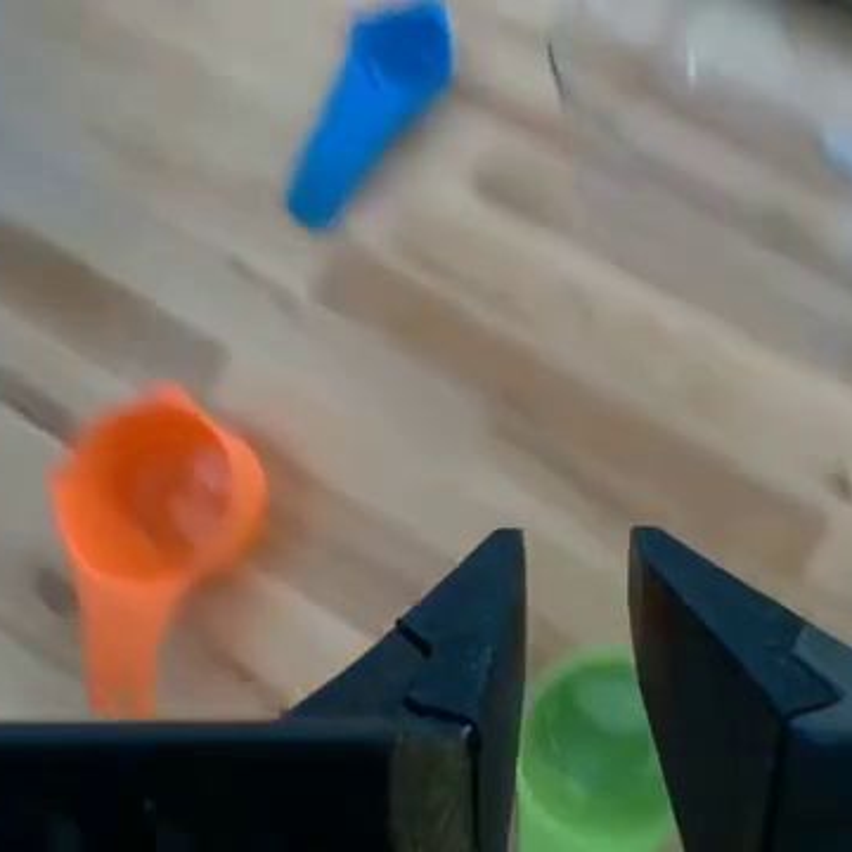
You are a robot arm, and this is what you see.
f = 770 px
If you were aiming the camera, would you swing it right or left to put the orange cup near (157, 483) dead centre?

left

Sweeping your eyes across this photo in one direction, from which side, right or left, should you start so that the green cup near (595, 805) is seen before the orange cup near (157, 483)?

right

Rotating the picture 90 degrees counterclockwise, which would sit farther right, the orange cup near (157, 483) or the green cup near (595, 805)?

the green cup

